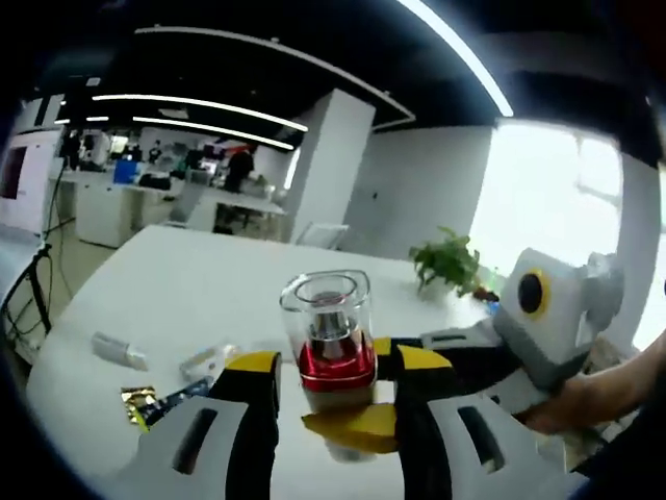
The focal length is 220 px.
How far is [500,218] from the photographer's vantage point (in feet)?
6.371

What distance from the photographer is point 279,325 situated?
491 millimetres

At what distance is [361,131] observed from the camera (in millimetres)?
2897

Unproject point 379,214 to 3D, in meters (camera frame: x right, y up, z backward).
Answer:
(0.665, 0.556, -3.485)

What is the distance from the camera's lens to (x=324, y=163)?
2829 mm

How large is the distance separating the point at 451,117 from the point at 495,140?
82.9cm

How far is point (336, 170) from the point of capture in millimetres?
2953

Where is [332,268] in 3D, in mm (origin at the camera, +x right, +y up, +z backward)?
(-25, -91, -1026)

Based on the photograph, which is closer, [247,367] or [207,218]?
[247,367]

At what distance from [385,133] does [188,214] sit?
3.434 m

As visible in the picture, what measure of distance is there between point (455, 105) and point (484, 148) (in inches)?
35.44

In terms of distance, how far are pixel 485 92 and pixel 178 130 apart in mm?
6356

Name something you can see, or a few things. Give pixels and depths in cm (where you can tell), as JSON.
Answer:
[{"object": "white table", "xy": [208, 281], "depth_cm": 56.2}, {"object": "small clear tube", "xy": [120, 351]}, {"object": "potted plant", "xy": [450, 260], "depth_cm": 89.9}, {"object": "skincare bottle", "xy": [329, 339], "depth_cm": 9.4}]

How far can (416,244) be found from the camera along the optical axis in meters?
2.838

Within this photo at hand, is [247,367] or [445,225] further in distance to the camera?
[445,225]

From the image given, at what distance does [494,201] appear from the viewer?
78.86 inches

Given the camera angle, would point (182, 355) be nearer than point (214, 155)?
Yes

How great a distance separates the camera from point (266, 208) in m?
2.587
